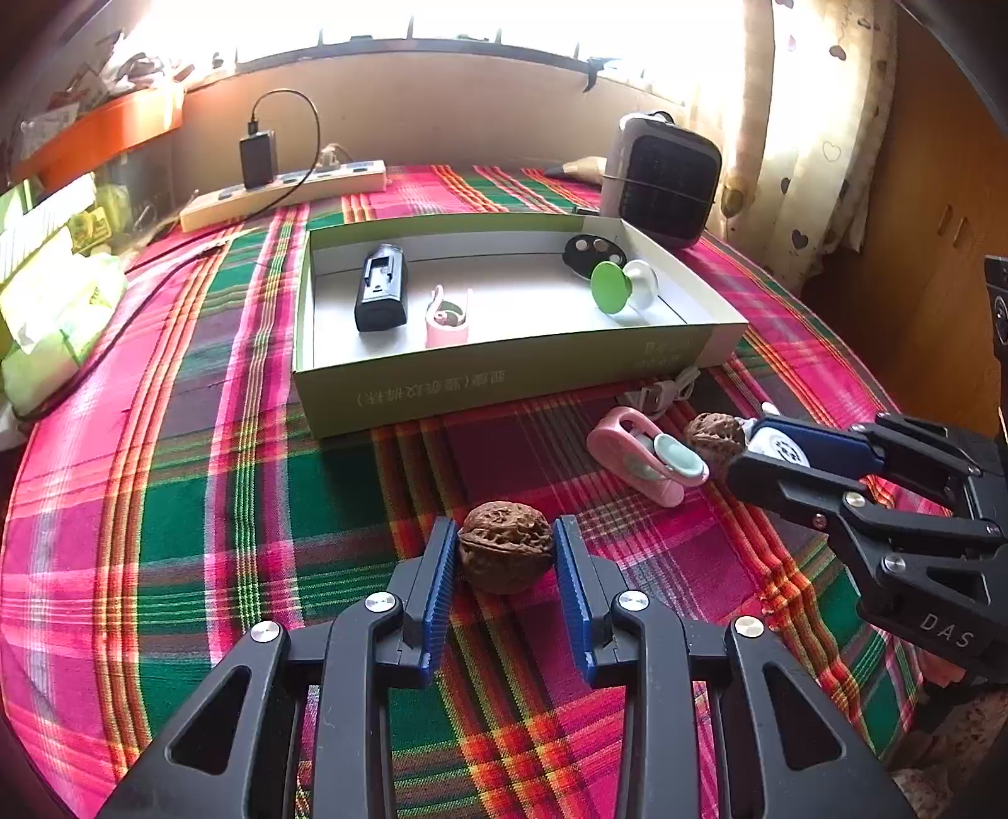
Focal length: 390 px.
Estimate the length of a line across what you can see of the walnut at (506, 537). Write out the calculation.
Real size ≈ 2.8 cm
Opposite edges: (506, 501), (506, 595)
Apparent size = 595 − 501 = 94 px
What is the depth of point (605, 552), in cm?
13.1
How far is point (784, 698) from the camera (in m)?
0.045
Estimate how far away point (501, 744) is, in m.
0.086
